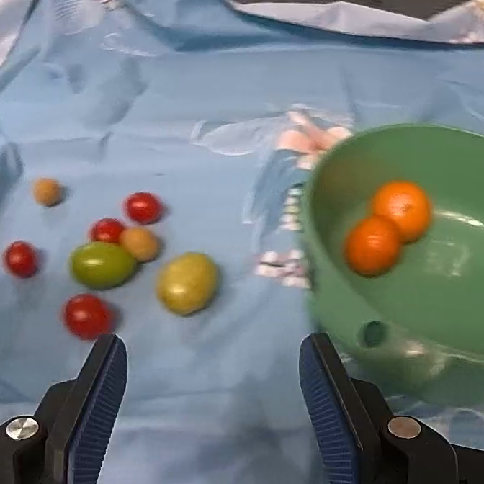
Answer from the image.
Q: If the gripper were directly over the green fruit at [104, 265] but should be over the yellow-green fruit at [187, 283], which way should it shift to correct the error, right or left? Format: JSON
A: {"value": "right"}
Q: To touch the green fruit at [104, 265] and then the yellow-green fruit at [187, 283], should the gripper travel to the right or left? Format: JSON
A: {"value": "right"}
